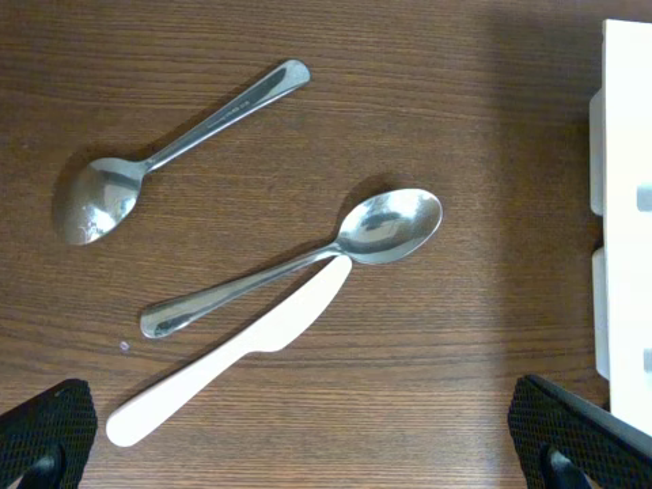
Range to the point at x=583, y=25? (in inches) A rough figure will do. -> Approximately 12 in.
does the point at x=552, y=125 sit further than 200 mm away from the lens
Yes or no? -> Yes.
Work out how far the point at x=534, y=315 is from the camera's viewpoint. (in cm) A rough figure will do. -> Approximately 29 cm.
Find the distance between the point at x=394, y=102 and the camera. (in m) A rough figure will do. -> Approximately 0.29 m.
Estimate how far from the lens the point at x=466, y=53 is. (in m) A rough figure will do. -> Approximately 0.30 m.
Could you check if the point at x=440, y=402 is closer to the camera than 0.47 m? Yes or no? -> Yes.
